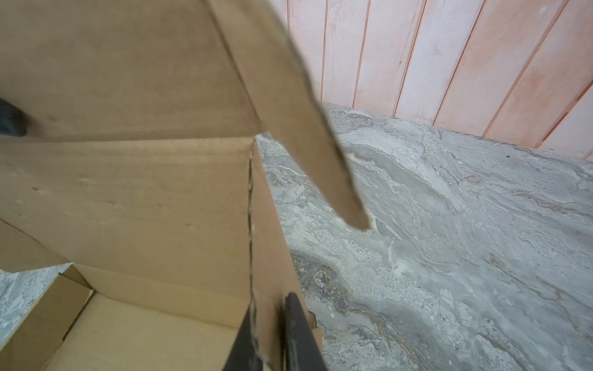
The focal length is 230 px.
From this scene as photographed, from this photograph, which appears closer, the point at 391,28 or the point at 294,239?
the point at 294,239

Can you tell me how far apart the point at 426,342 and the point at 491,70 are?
343mm

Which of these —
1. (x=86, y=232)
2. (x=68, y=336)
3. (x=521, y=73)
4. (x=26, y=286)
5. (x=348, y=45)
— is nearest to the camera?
(x=86, y=232)

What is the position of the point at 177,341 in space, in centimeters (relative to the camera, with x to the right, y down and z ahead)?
(-11.8, 14.2, 22.6)

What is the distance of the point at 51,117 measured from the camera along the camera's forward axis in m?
0.072

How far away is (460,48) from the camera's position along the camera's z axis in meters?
0.348

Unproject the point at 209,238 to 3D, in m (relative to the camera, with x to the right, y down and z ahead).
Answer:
(-0.044, 0.025, 0.116)

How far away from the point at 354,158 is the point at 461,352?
0.808 ft

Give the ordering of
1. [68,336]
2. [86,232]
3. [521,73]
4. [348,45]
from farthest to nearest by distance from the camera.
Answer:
[348,45], [521,73], [68,336], [86,232]

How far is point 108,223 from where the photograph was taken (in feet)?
0.416

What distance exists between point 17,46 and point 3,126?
3.6cm

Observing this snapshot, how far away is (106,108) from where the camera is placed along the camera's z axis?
66 mm

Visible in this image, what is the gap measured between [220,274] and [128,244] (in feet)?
0.207

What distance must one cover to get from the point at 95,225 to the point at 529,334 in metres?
0.366

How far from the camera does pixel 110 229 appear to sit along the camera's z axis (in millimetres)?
133

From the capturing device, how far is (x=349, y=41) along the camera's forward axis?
406 millimetres

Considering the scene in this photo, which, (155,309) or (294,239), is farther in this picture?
(294,239)

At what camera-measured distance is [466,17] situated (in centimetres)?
32.5

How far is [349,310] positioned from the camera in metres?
0.257

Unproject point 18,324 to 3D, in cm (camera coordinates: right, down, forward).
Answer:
(-25.6, 12.0, 19.5)

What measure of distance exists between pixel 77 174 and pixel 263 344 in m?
0.105

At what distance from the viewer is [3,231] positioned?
16.8cm
